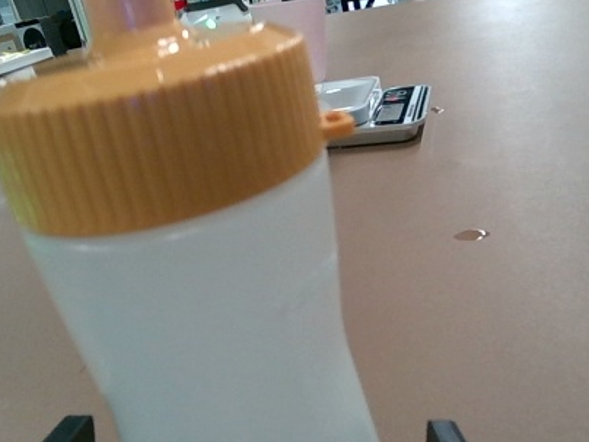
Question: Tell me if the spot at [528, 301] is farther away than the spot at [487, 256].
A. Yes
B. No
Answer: B.

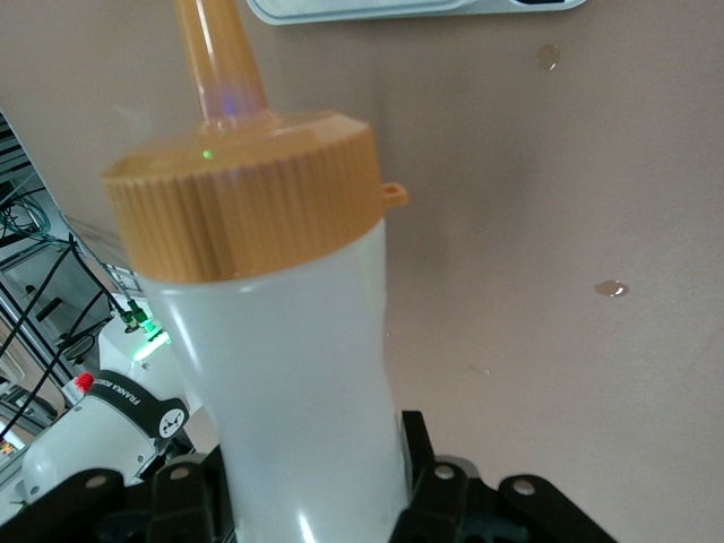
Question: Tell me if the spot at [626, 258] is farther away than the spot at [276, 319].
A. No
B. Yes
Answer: B.

